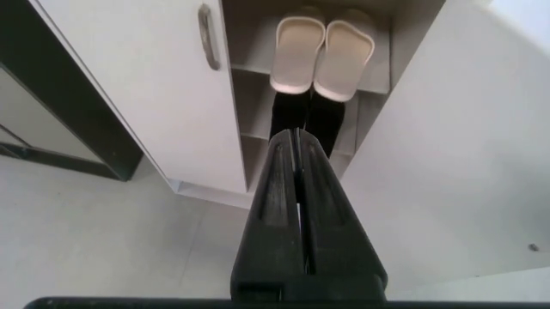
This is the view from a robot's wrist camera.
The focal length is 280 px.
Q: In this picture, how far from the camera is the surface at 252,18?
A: 594 mm
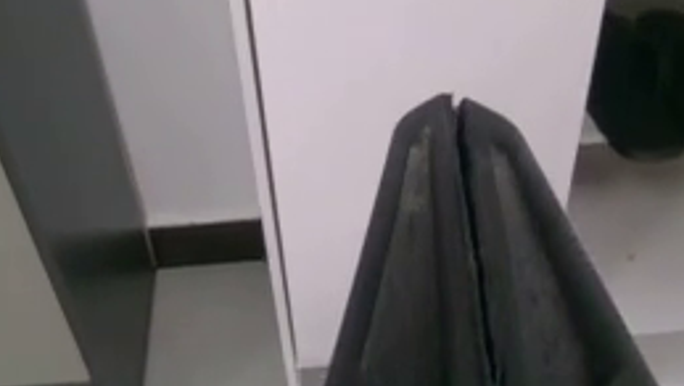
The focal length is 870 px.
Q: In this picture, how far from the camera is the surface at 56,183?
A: 773 mm
